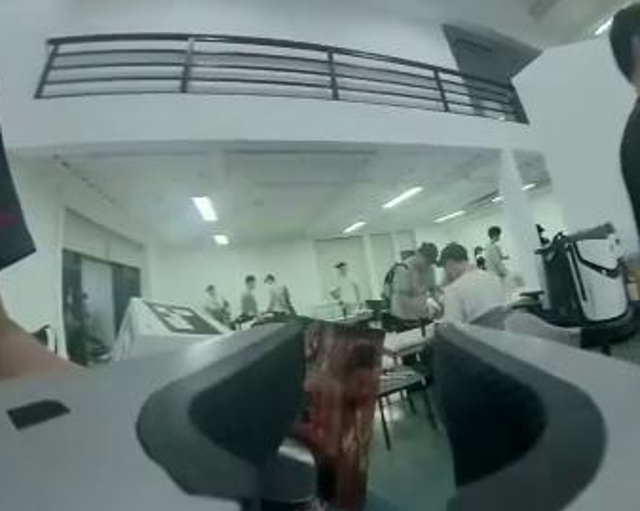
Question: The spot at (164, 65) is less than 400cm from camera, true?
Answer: Yep

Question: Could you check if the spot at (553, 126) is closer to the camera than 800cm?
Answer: Yep

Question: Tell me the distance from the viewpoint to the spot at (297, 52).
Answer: 308cm

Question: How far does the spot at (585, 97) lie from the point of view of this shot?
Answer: 256cm

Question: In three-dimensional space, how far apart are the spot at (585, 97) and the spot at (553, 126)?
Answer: 69cm

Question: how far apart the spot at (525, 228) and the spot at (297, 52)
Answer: 390cm

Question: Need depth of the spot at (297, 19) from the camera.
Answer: 325cm

